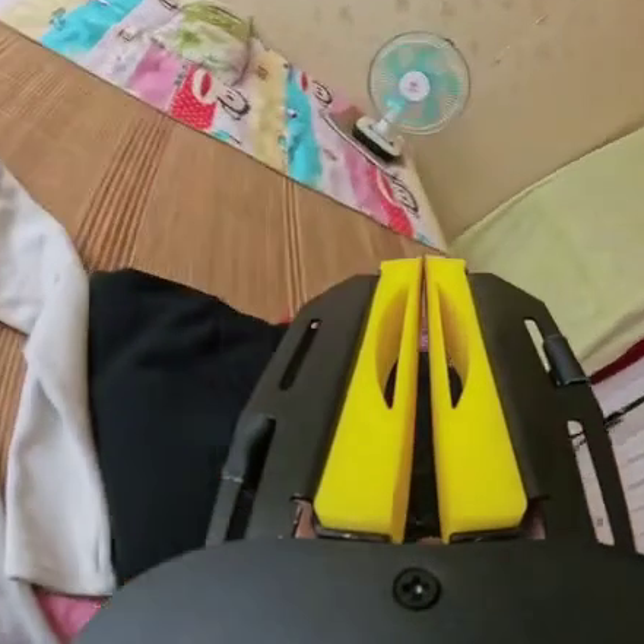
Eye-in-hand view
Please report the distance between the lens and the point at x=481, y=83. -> 1.73 meters
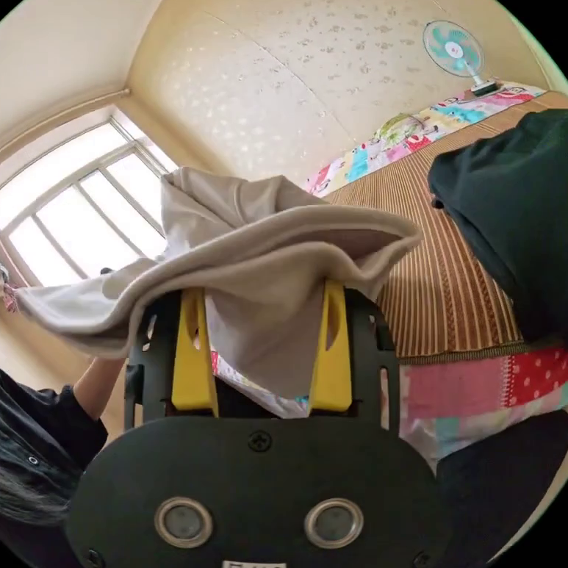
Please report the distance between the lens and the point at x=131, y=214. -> 1.90 meters
